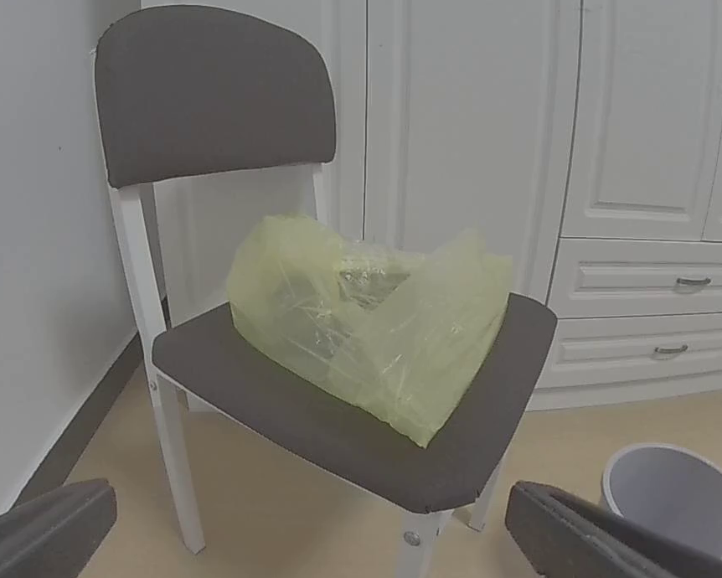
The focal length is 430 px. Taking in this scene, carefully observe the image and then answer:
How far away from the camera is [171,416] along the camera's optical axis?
519 mm

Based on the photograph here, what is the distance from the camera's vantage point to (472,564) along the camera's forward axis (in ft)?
2.14

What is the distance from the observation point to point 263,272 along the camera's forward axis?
1.222 ft

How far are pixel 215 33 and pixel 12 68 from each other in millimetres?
448

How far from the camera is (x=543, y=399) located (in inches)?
40.30

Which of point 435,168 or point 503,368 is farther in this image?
point 435,168

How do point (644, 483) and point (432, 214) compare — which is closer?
point (644, 483)

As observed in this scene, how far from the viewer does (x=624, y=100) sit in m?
0.75

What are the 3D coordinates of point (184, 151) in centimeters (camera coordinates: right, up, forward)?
(-19.4, 15.4, 44.4)

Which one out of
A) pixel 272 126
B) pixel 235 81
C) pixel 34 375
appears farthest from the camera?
pixel 34 375

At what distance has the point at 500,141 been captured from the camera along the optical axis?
2.509 feet

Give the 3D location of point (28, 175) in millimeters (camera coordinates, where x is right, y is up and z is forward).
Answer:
(-601, 206, 637)

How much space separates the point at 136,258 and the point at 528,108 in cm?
70.2

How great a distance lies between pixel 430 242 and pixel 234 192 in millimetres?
384

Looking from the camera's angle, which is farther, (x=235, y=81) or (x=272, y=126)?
(x=272, y=126)

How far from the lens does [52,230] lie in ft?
2.37

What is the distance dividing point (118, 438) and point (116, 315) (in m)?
0.32

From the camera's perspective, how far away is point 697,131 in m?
0.78

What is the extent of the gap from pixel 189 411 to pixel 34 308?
0.45 metres

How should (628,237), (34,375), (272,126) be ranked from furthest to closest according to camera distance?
(628,237) → (34,375) → (272,126)

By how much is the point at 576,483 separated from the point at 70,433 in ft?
3.45

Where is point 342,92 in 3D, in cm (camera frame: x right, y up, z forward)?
(-2.8, 33.9, 70.9)

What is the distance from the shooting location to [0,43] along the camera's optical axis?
1.681ft
